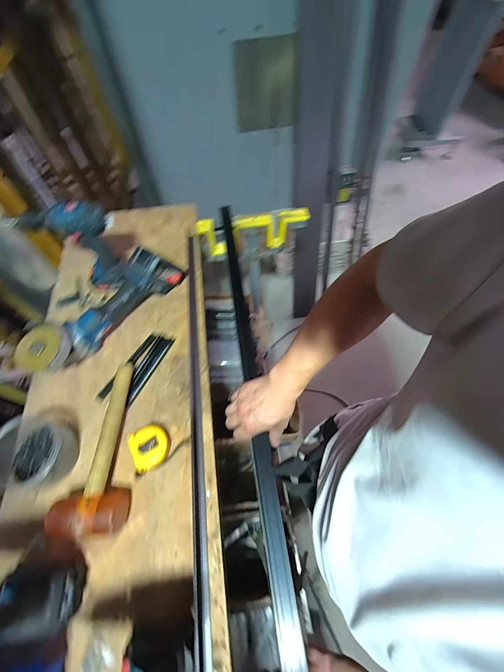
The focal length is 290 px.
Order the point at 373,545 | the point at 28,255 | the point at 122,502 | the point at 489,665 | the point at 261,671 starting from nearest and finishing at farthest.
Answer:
the point at 489,665
the point at 373,545
the point at 122,502
the point at 28,255
the point at 261,671

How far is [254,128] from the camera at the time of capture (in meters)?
1.55

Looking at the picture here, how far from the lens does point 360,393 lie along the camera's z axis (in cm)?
160.8

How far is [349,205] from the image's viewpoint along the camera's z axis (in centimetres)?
183.6

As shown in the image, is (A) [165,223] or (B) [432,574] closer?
(B) [432,574]

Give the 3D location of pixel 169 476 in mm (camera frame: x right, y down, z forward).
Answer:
(-148, 252, 513)

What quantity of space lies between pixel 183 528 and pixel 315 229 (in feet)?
5.11

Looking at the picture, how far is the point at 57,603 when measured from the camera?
1.276 ft

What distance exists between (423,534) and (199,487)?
0.37 m

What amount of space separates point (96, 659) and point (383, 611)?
1.373 ft

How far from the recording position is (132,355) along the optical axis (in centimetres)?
63.5

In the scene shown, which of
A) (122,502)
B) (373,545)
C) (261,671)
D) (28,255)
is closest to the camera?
(373,545)

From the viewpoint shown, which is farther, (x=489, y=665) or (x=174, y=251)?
(x=174, y=251)

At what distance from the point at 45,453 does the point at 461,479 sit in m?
0.61

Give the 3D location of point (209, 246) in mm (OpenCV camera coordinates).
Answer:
(-136, -287, 913)

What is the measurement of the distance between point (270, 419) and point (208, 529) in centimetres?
20.4

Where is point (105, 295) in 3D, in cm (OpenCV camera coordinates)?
(-36.8, -10.3, 71.9)

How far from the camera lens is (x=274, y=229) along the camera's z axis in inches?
34.78

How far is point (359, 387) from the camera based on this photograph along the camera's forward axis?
160.3cm

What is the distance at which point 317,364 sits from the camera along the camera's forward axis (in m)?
0.44

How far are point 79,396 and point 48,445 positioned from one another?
10.2 cm

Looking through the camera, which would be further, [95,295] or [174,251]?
[174,251]

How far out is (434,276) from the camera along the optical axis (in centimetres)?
24.9
